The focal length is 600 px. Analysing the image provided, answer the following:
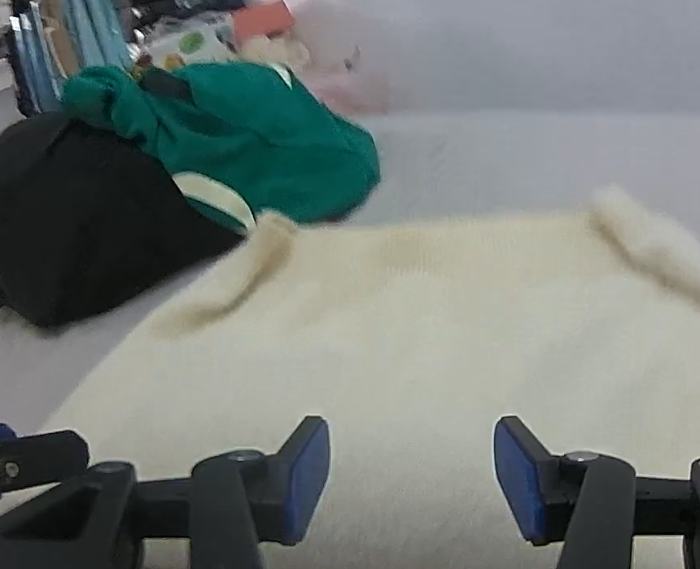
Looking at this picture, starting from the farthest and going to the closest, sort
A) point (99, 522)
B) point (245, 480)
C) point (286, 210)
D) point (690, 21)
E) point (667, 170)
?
point (690, 21), point (286, 210), point (667, 170), point (245, 480), point (99, 522)

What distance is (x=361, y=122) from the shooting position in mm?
1063

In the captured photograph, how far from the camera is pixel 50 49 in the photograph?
1431 mm

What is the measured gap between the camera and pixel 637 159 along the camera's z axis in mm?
635

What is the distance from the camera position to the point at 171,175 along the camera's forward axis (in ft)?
2.087

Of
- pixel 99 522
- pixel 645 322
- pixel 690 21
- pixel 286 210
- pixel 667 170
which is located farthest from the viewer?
pixel 690 21

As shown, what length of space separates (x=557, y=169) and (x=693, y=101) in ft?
3.795

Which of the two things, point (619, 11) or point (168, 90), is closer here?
point (168, 90)

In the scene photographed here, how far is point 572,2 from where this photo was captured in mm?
1543

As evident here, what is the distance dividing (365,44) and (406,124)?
1225 millimetres

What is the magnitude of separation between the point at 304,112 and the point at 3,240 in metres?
0.418

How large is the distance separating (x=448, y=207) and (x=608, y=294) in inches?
12.12

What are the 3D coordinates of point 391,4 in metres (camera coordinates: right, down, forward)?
(0.130, -0.968, 1.905)

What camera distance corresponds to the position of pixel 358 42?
2055 mm

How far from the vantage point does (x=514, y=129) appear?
2.718 feet

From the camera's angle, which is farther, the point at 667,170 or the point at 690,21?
the point at 690,21

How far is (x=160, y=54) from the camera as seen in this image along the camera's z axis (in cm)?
176.0

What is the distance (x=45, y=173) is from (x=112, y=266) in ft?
0.470

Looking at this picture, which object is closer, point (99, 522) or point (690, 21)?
point (99, 522)

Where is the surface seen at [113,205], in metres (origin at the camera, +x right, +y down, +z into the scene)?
(-0.263, -0.086, 0.623)

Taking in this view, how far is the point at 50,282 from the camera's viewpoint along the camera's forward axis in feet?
1.971

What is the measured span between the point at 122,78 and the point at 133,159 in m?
0.114

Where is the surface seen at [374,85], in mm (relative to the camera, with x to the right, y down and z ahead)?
(82, -720, 2076)
